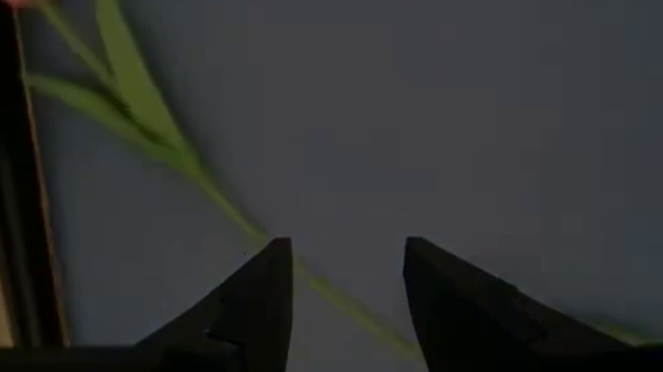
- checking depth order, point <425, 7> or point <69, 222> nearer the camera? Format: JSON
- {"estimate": "point <425, 7>"}
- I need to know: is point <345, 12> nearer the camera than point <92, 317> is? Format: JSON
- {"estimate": true}
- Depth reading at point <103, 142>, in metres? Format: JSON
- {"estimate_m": 0.240}
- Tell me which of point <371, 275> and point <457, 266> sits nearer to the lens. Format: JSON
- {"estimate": "point <457, 266>"}
